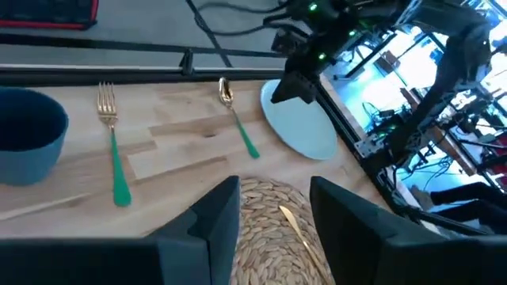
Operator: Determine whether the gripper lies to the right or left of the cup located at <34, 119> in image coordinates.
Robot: right
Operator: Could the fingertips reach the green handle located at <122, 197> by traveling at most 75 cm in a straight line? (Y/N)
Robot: Y
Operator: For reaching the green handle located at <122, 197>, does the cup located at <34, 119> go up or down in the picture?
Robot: down
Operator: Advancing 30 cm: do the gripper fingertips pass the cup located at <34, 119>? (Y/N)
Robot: Y
